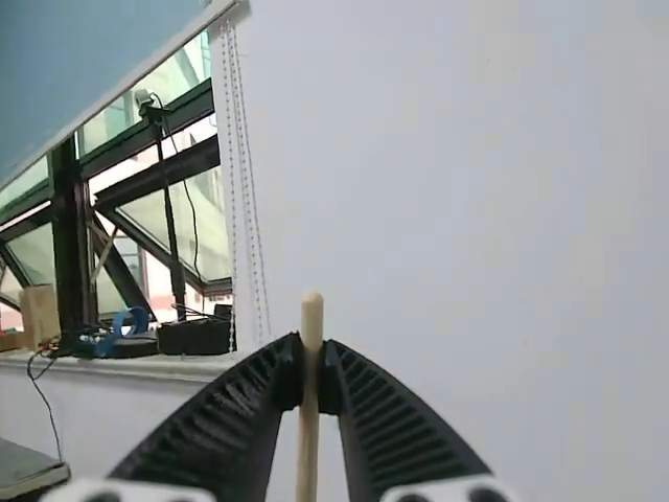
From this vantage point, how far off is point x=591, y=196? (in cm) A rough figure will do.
43
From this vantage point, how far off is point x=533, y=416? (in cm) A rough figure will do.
47
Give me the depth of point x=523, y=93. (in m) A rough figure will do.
0.46
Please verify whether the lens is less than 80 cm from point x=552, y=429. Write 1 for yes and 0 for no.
1
